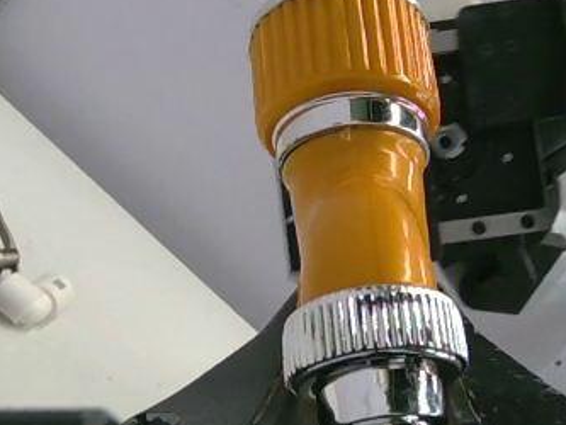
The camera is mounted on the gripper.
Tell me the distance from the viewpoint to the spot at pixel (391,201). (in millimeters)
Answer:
110
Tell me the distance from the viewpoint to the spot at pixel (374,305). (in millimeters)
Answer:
95
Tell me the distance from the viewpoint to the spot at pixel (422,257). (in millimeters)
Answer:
106
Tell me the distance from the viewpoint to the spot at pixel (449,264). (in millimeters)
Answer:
270
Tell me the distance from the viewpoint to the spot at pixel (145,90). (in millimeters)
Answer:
902
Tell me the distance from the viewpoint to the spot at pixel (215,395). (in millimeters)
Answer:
87
